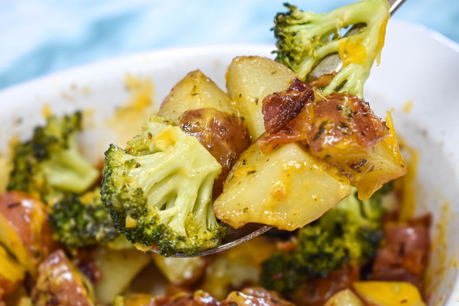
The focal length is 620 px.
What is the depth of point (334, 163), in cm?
17.4
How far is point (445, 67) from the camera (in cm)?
24.1
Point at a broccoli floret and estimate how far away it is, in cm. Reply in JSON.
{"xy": [163, 190], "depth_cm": 18.1}
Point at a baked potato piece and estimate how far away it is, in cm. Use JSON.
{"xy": [279, 188], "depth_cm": 17.0}
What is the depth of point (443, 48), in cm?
24.3
